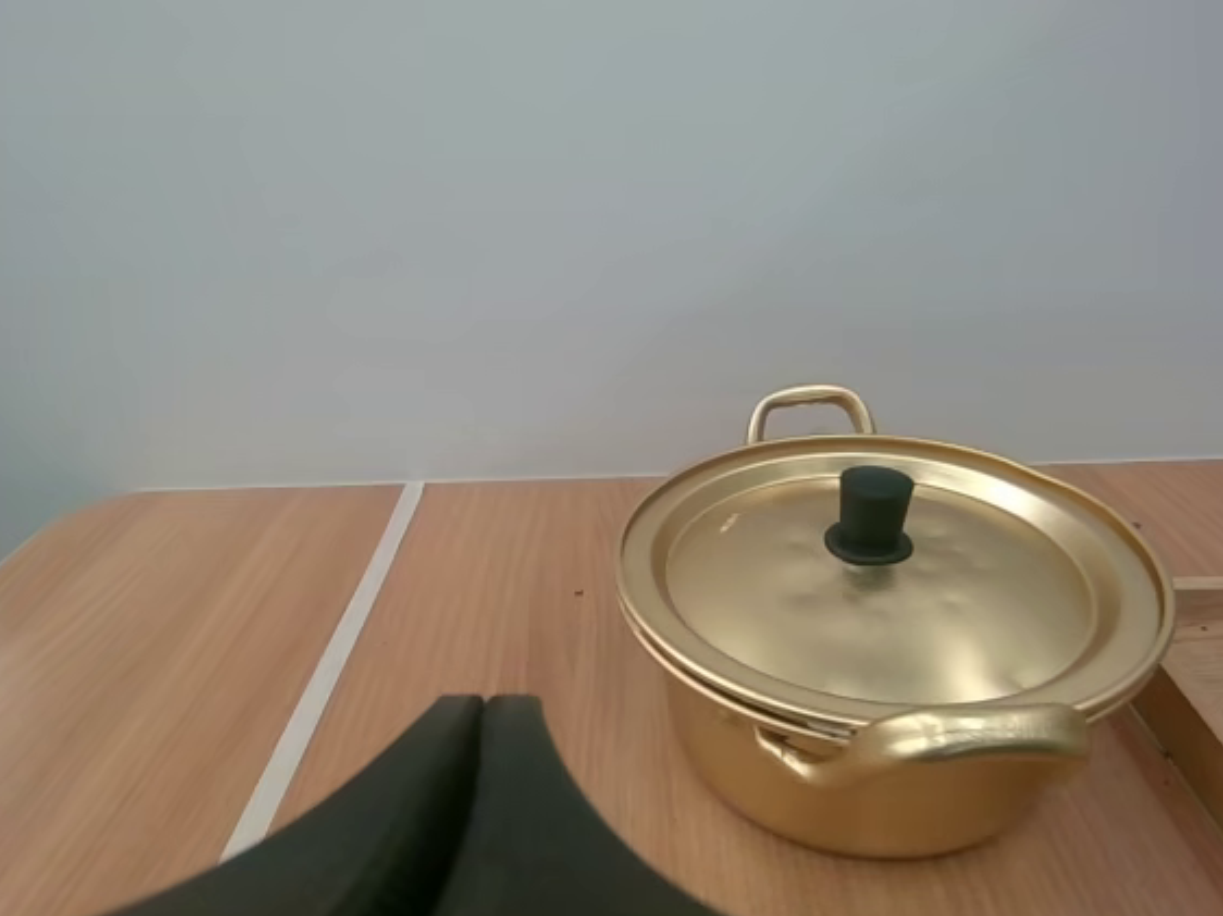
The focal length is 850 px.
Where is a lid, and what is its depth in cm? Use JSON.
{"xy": [832, 577], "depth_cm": 26.4}
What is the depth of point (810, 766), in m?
0.225
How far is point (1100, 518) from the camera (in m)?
0.284
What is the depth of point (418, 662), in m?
0.363
